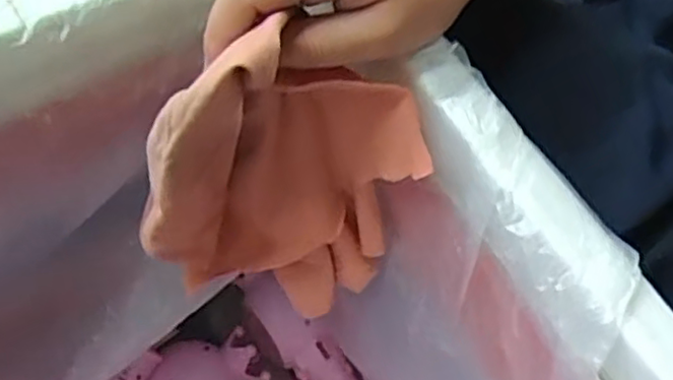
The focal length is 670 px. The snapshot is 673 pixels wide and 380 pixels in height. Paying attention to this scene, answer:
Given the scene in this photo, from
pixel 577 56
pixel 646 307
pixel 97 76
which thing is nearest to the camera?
pixel 646 307

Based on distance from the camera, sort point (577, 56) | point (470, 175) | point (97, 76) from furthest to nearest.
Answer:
point (577, 56) → point (97, 76) → point (470, 175)

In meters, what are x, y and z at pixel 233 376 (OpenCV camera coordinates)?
(-0.089, 0.161, 0.581)

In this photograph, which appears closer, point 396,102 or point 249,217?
point 396,102

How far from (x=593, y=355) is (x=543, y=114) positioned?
123 millimetres

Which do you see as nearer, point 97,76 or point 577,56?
point 97,76

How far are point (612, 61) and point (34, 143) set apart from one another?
30.9 centimetres

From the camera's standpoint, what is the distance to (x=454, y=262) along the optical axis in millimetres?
303

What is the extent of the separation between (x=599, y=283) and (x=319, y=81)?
0.131m

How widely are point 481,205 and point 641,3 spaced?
263mm

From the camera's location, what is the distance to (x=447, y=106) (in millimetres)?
284

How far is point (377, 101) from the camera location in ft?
0.946

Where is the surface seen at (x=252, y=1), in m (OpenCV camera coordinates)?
(-0.032, -0.071, 0.248)

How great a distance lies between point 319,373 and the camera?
57.8cm

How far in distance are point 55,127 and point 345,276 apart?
0.170 metres

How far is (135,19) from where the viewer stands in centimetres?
30.6

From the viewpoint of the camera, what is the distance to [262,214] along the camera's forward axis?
343 millimetres

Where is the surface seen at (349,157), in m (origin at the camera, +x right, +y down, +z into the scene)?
(0.006, -0.015, 0.309)

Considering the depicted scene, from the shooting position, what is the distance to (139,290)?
398 mm

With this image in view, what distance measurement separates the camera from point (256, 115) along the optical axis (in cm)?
29.9

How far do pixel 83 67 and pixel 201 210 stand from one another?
8.8 cm

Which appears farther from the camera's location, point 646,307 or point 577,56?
point 577,56

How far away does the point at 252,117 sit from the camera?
300 millimetres
